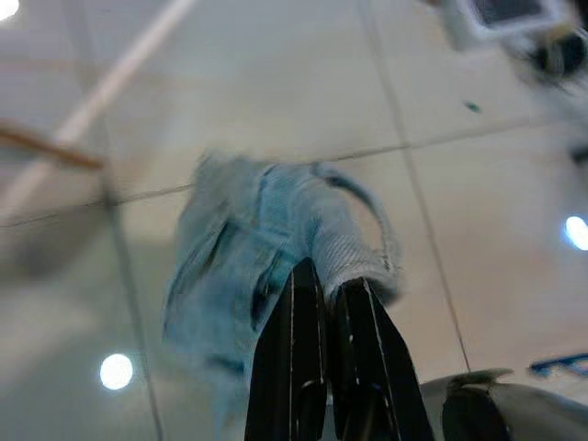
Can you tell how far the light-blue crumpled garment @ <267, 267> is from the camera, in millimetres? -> Estimated at 144 mm.
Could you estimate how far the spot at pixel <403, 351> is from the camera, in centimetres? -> I'd say 7.5 cm.
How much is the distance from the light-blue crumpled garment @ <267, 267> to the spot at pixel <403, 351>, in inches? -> Straight line: 3.0 in.
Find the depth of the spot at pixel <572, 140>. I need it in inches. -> 36.4 in or so.
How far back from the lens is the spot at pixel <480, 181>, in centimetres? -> Roughly 87.0 cm from the viewpoint.
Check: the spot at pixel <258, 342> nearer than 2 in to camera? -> no
